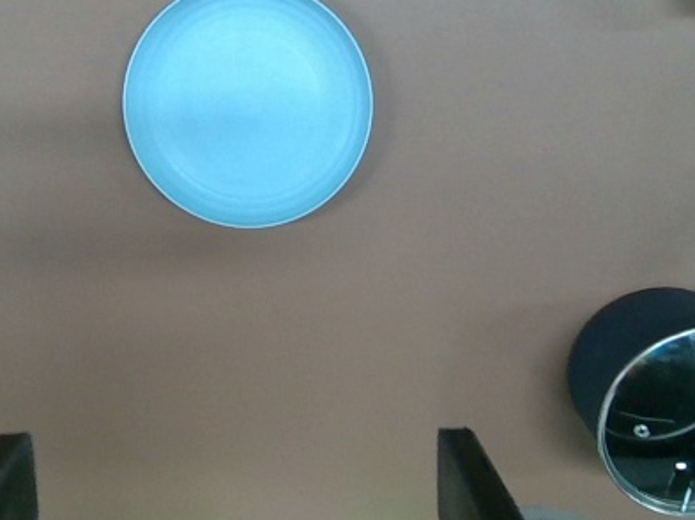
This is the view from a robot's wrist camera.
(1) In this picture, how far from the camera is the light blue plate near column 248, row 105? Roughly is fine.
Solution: 57 centimeters
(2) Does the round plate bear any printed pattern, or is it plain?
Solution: The plate is plain, with no printed pattern.
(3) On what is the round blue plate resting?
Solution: A brownish-grey surface
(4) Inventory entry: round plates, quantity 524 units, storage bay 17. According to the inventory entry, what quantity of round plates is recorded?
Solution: 524 units
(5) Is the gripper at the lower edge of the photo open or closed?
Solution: Open
